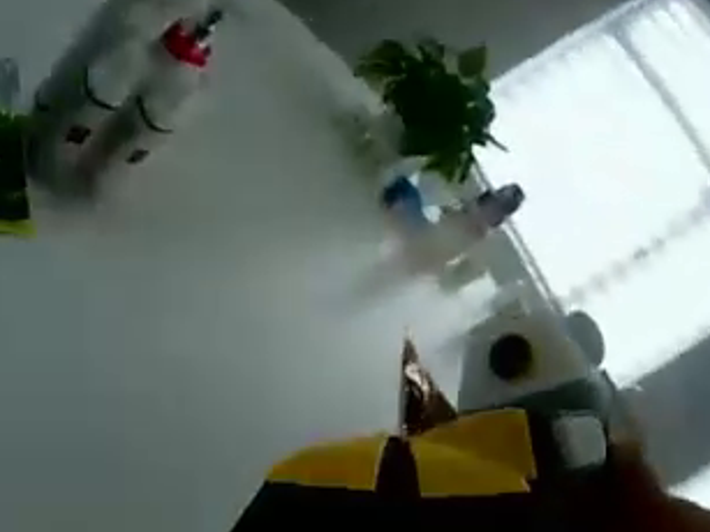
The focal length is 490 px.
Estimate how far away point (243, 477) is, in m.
0.29
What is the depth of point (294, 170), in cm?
71.5
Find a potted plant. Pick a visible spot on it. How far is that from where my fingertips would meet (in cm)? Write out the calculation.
Where the fingertips would meet: at (392, 405), depth ≈ 12.4 cm
Potted plant: at (433, 86), depth ≈ 110.1 cm
Forward = object depth - fingertip depth = 110.1 - 12.4 = 97.7 cm
Right of the fingertips ≈ 7.5 cm
Down from the fingertips ≈ -35.2 cm
Total distance = √(forward² + right² + down²) = √(97.7² + 7.5² + (-35.2)²) = 104.1 cm
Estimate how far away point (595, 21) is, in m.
2.35
